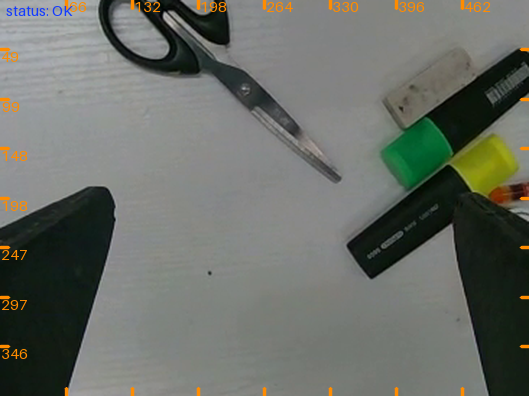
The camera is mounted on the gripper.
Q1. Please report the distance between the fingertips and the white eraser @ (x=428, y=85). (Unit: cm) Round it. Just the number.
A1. 18

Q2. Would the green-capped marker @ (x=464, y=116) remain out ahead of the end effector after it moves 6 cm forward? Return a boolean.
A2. True

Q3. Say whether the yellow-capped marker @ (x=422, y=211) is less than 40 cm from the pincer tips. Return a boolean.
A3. True

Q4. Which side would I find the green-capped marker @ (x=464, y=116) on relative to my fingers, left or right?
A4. right

